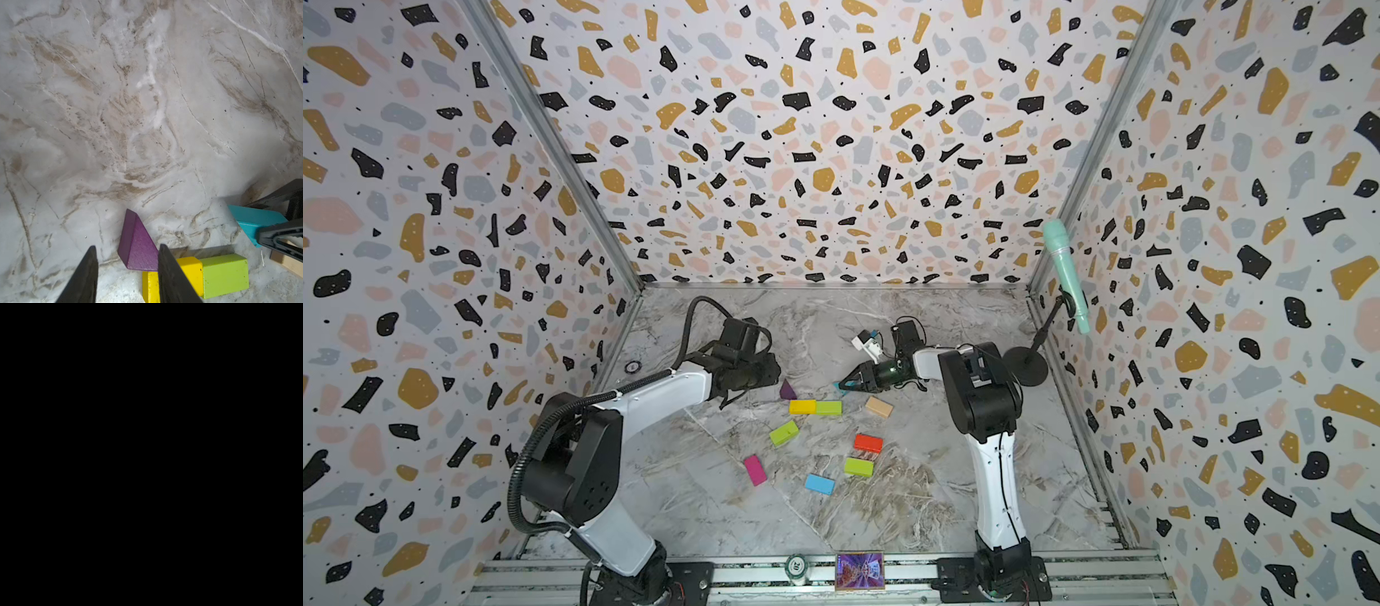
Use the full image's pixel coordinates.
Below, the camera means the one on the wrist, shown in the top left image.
Operator: In this image, is the purple wedge located at (137,241) less than 120mm from the tips of the fingers?
Options: Yes | No
Robot: Yes
